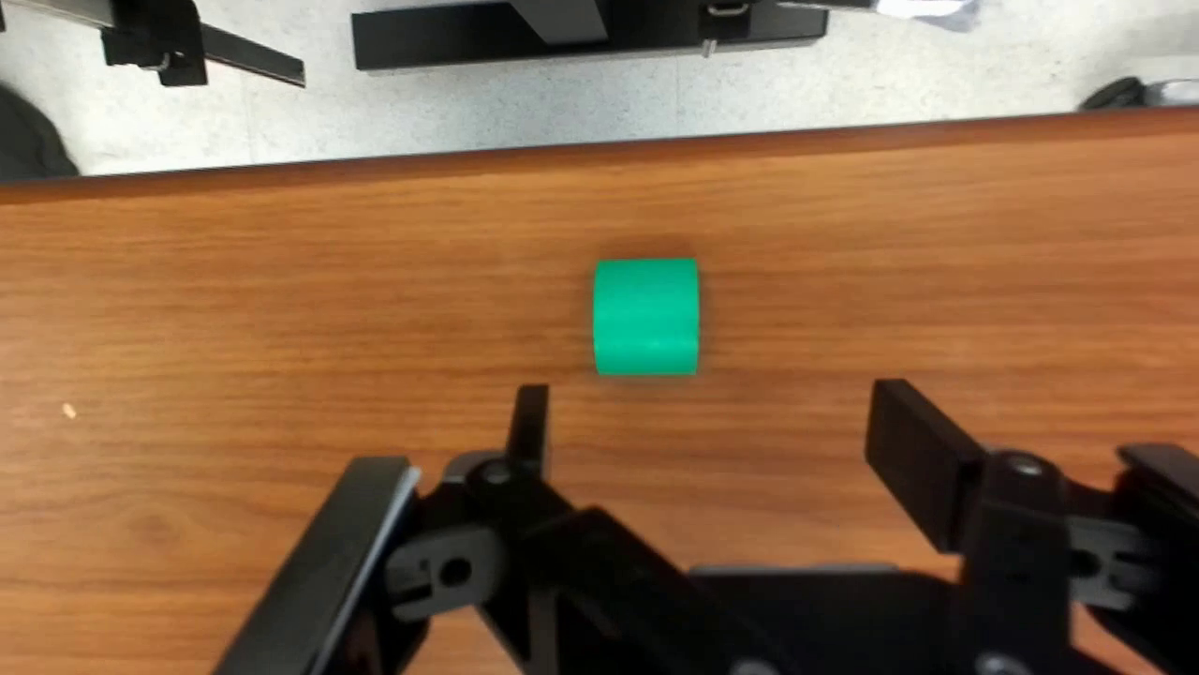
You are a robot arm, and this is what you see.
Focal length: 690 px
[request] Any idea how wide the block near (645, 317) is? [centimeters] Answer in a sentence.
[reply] The block near (645, 317) is roughly 3.0 cm across.
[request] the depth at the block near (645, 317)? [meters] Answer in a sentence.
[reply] Seen from the camera, the block near (645, 317) lies at a depth of 0.191 m.
